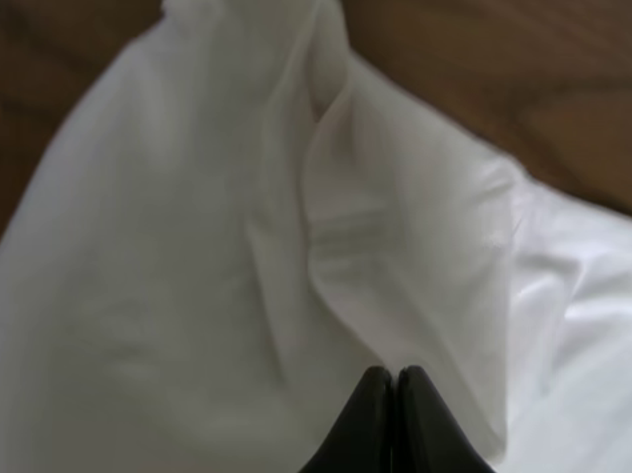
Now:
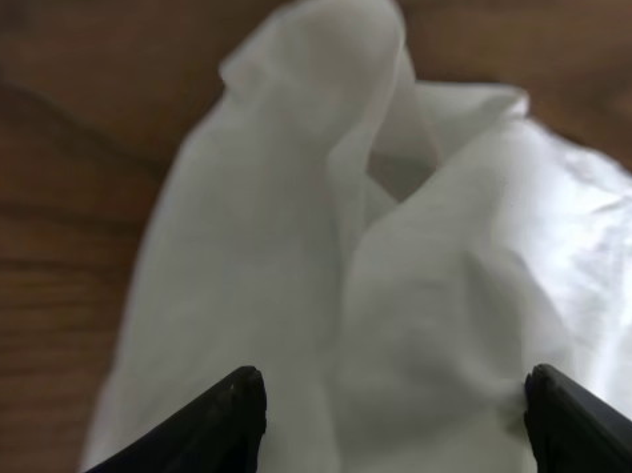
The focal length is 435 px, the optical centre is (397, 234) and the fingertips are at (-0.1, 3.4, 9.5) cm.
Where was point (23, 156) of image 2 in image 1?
out of view
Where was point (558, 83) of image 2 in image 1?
[479, 85]
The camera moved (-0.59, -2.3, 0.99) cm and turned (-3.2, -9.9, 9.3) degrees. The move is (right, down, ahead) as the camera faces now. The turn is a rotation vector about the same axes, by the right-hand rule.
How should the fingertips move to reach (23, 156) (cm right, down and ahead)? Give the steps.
In image 1: out of view, so can't triangulate
Depth ~ 11.5 cm
Right of the camera = (x - centre x) * depth / focal length = (23 - 397) * 11.5 / 435 = -9.9 cm
Down from the camera = (y - centre y) * depth / focal length = (156 - 234) * 11.5 / 435 = -2.1 cm
From the fingertips = (right, down, depth) - fingertips = (-9.9, -2.1, 11.5) - (-0.1, 3.4, 9.5) = (-9.8, -5.5, 2.0) cm
Would closing now pinch that exact spot? no
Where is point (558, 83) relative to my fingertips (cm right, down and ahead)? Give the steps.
In image 1: (479, 85)
Lens distortion: small
With the camera's turn undone = (479, 85) rotated by (3.2, 9.9, -9.3) degrees = (533, 31)
Shift in y = 31 - 83 = -52 px
Pixels from centre = 31 - 234 = -203 px
Depth = (focal length * move down - pixels from centre * move ahead) / shift = (435 * (-2.3) - (-203) * 0.99) / (-52) = (-1000.5 - (-200.97)) / (-52) = -799.53 / (-52) = 15.4 cm
Right of the camera = (x - centre x) * depth / focal length = (558 - 397) * 15.4 / 435 = 5.7 cm
Down from the camera = (y - centre y) * depth / focal length = (83 - 234) * 15.4 / 435 = -5.3 cm
From the fingertips = (right, down, depth) - fingertips = (5.7, -5.3, 15.4) - (-0.1, 3.4, 9.5) = (5.8, -8.7, 5.9) cm
Would closing now pinch that exact spot? no
